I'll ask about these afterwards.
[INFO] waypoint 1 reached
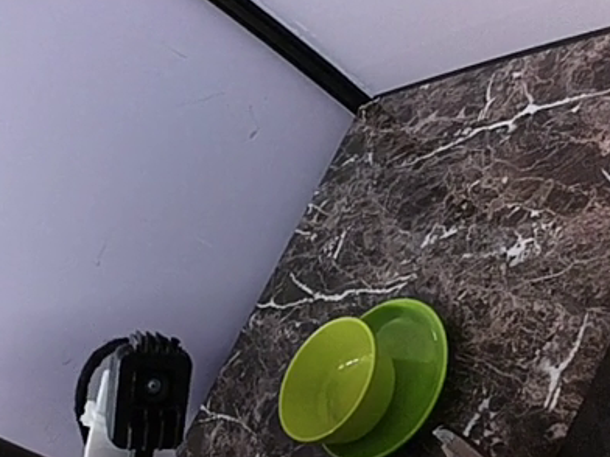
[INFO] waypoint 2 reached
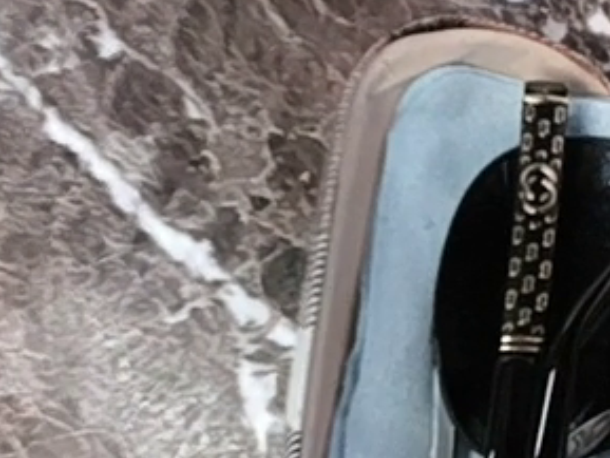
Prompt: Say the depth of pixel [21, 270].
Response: That's 7.0 inches.

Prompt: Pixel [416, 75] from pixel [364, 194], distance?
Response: About 0.9 inches, straight-line.

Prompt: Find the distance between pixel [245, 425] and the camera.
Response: 6.2 inches, roughly.

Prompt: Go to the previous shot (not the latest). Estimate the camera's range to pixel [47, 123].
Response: Pixel [47, 123] sits about 25.3 inches away.

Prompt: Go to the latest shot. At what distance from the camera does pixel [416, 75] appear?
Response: It's roughly 5.0 inches from the lens.

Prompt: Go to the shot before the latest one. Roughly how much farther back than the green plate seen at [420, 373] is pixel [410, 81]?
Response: 13.8 inches behind.

